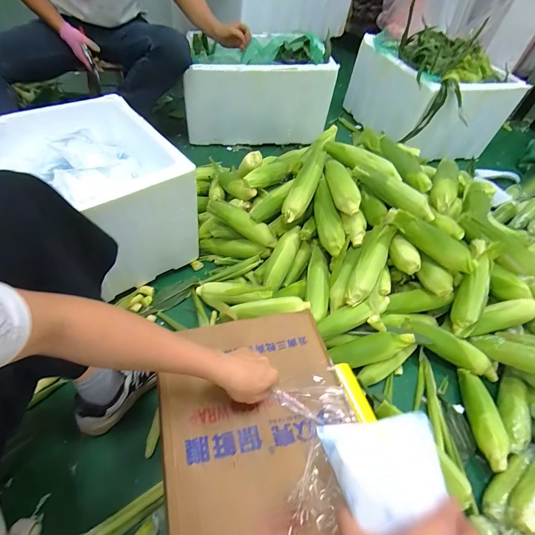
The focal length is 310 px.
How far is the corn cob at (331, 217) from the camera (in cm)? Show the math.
Opposite edges: (316, 188), (338, 255)
Actual size ~ 18.1 cm
Size in the image = sqrt((338 - 316)**2 + (255 - 188)**2) = 71 px
Depth = focal length * actual size / size in the image = 310 * 18.1 / 71 = 79.0 cm
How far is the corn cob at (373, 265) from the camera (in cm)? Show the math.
Opposite edges: (385, 224), (355, 304)
Actual size ~ 20.3 cm
Size in the image = sqrt((385 - 355)**2 + (304 - 224)**2) = 85 px
Depth = focal length * actual size / size in the image = 310 * 20.3 / 85 = 74.0 cm
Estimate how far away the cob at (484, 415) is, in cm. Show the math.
Opposite edges: (465, 370), (503, 471)
Actual size ~ 23.3 cm
Size in the image = sqrt((503 - 465)**2 + (471 - 370)**2) = 108 px
Depth = focal length * actual size / size in the image = 310 * 23.3 / 108 = 66.9 cm
